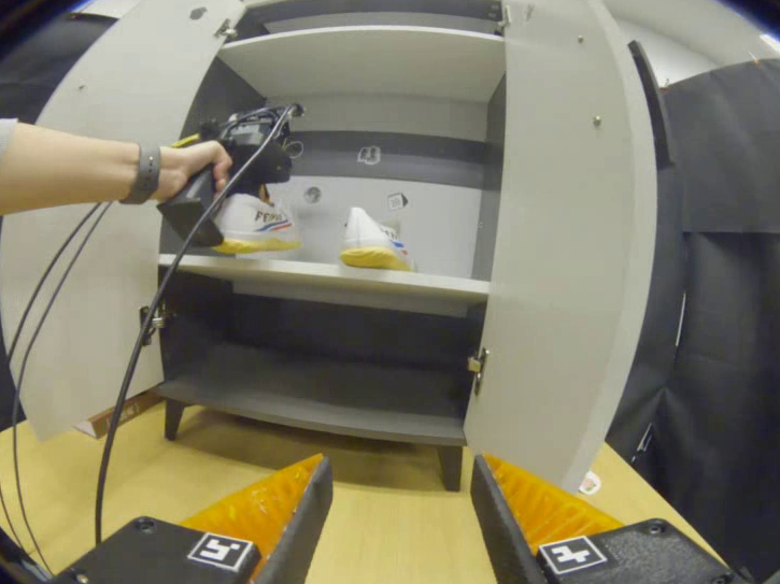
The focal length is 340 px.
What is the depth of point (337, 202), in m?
0.648
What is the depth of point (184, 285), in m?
0.490
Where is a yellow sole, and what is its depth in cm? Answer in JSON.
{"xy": [367, 256], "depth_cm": 37.4}
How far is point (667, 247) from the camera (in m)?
0.802
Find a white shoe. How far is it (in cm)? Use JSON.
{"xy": [256, 226], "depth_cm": 36.5}
